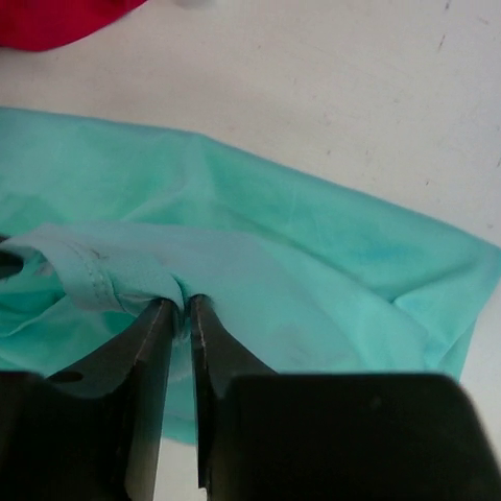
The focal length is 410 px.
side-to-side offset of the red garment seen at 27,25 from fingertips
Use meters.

Something like 0.120 m to the left.

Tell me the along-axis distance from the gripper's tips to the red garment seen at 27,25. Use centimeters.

Roughly 23.5 cm.

